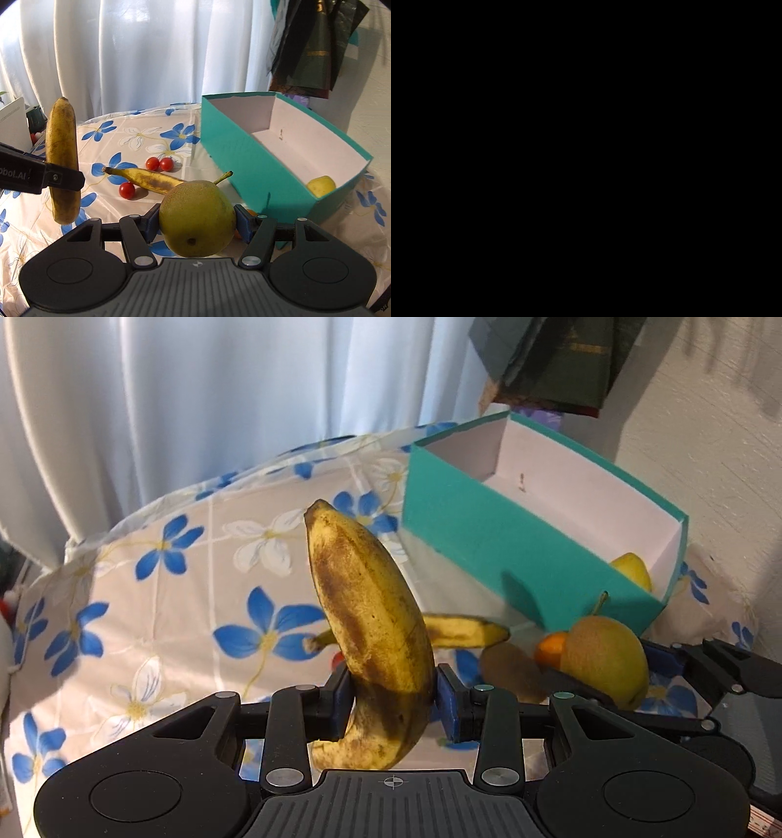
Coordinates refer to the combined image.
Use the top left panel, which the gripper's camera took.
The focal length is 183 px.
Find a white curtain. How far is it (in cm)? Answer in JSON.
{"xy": [146, 49], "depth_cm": 46.7}
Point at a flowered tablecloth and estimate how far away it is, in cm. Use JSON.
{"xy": [137, 136], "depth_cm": 43.4}
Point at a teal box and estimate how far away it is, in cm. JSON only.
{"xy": [247, 156], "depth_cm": 24.4}
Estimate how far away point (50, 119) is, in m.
0.12
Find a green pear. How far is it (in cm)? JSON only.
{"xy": [197, 217], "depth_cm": 10.3}
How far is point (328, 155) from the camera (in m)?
0.31
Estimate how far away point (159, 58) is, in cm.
50.0
